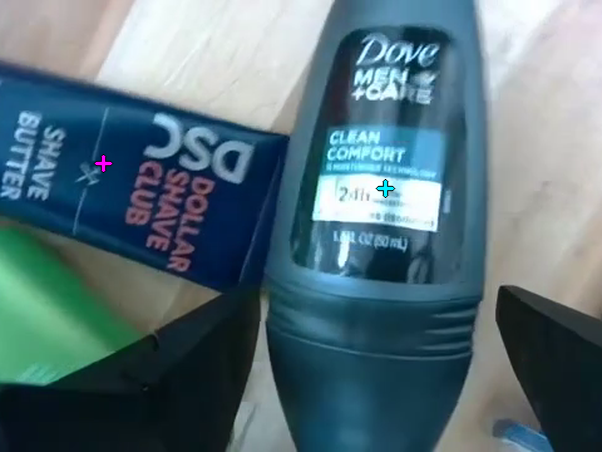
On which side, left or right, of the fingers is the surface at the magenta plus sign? left
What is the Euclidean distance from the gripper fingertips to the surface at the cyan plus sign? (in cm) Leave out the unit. 4.1
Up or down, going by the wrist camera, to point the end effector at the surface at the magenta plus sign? up
